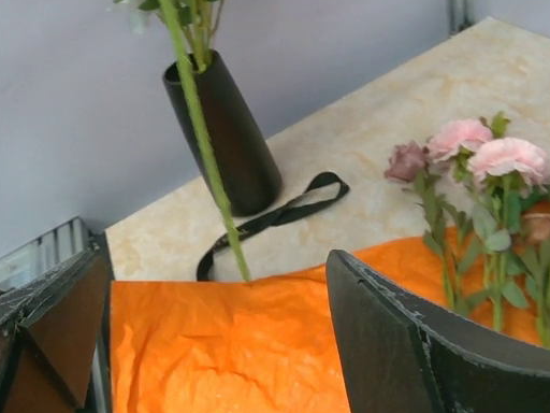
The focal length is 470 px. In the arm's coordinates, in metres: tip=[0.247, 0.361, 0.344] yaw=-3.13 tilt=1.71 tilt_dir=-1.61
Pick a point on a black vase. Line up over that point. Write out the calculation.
Black vase: at (251, 176)
Where the gripper would land: below the picture
Offset right in the picture: about -0.048 m
Offset up in the picture: about 0.364 m
Picture right, in the arm's axes = (cos(yaw), sin(yaw)) = (cos(-3.13), sin(-3.13)) = (-1.000, -0.012)
Picture up, in the arm's axes = (-sin(yaw), cos(yaw)) = (0.012, -1.000)
Move = offset right * picture right + offset up * picture up = -0.048 * (-1.000, -0.012) + 0.364 * (0.012, -1.000) = (0.052, -0.363) m
Target = tip + move = (0.247, 0.361) + (0.052, -0.363) = (0.299, -0.002) m
Length of the move = sqrt(0.052^2 + (-0.363)^2) = 0.367 m
Lined up before moving (within 0.02 m)? 0.367 >= 0.02, so no
